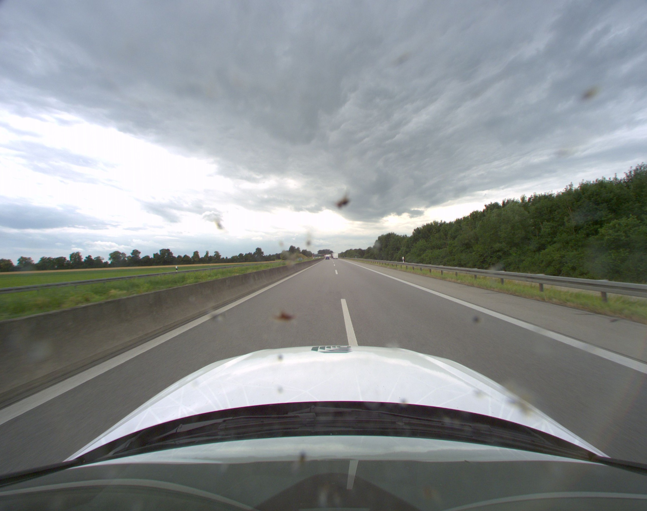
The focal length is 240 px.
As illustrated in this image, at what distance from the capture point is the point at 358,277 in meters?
17.1

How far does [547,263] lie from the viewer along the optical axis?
29826 millimetres

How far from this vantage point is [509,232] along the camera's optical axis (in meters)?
36.3

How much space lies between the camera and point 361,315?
6108 millimetres

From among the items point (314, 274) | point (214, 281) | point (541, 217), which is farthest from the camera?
point (541, 217)

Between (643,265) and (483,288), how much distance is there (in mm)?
22660

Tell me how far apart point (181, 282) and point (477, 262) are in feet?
156

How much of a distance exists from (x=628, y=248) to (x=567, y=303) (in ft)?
88.6

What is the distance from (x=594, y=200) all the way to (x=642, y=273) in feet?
36.4

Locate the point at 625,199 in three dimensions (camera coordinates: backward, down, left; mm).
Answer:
(-28049, -6280, -34456)

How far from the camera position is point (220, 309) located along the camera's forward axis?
7231mm

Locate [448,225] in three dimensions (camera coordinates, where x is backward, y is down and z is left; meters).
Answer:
(-73.77, -8.47, -36.72)

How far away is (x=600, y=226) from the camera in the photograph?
29.3m

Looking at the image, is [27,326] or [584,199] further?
[584,199]

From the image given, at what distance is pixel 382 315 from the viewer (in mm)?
6060

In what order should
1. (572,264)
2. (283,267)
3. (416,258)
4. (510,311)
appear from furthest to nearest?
(416,258)
(572,264)
(283,267)
(510,311)

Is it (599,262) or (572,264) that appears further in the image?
(572,264)

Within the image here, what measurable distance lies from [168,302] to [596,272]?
36.3m

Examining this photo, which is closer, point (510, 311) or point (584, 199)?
point (510, 311)

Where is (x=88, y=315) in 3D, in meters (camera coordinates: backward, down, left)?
(-3.82, 0.95, 3.78)

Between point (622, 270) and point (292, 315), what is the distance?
32160 millimetres

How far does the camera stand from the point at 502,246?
1447 inches

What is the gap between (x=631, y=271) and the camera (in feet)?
70.9
